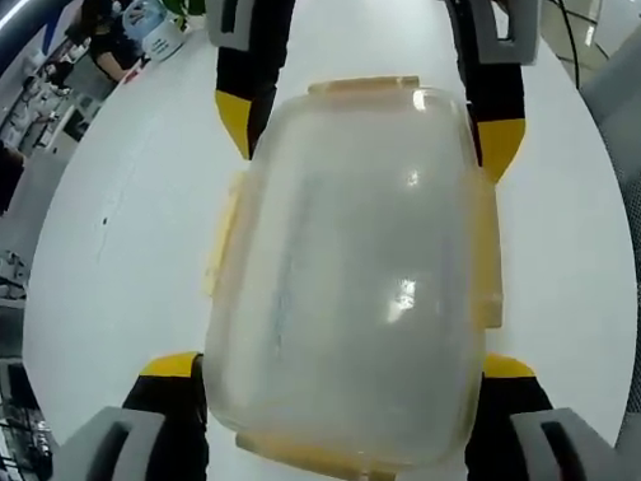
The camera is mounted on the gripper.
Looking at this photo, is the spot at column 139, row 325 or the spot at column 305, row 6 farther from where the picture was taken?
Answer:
spot at column 305, row 6
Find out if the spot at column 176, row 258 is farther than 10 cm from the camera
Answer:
yes
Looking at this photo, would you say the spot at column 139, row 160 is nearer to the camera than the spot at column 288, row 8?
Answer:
no
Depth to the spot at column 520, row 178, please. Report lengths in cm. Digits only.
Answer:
14.9
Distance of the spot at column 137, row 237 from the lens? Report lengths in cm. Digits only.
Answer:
25.2
